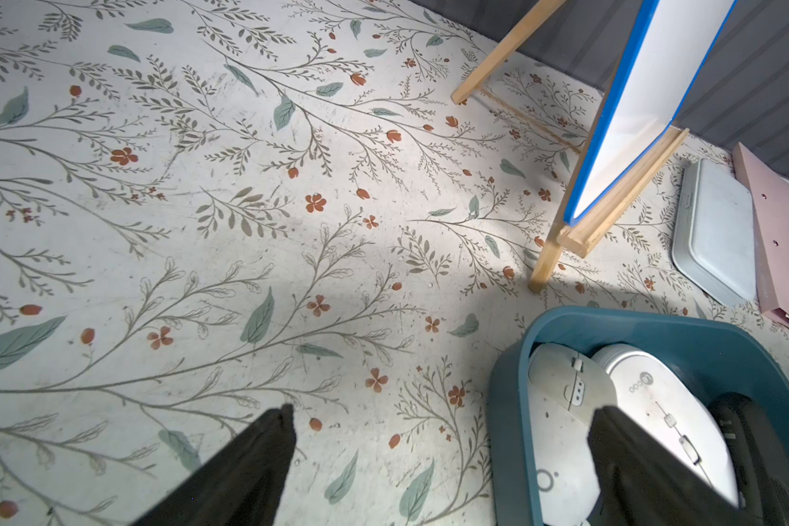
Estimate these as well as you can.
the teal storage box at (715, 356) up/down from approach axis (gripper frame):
down 0.116 m
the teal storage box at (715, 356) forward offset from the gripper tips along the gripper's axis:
0.139 m
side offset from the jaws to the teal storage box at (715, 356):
right 0.240 m
